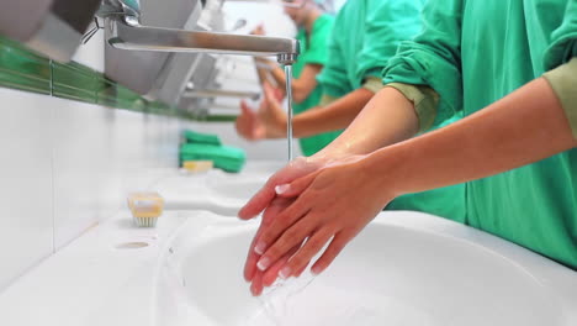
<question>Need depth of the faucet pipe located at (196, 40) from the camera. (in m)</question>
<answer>0.704 m</answer>
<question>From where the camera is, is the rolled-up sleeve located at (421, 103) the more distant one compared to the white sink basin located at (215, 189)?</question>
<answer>no</answer>
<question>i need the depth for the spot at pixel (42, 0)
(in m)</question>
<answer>0.584 m</answer>
